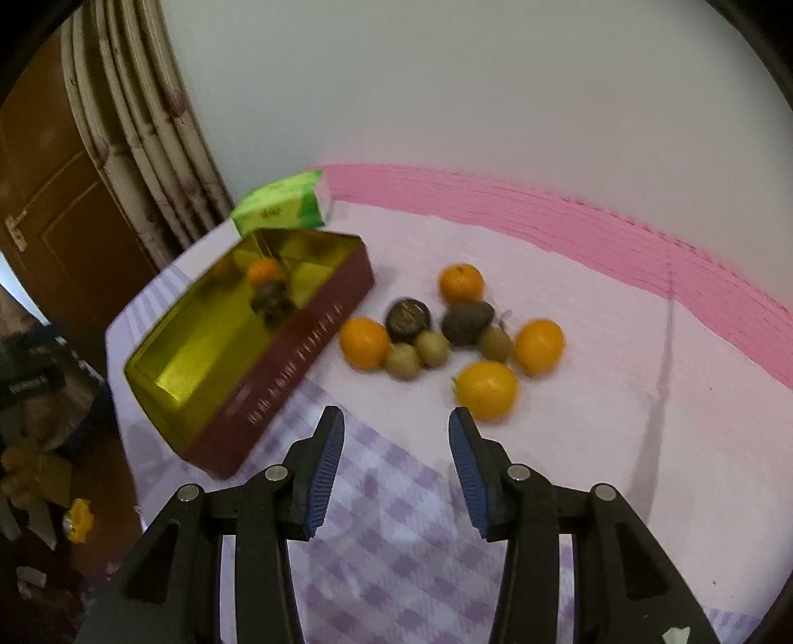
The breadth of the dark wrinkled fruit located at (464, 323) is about 3.0 cm.
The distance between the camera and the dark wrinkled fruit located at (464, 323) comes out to 21.3 cm.
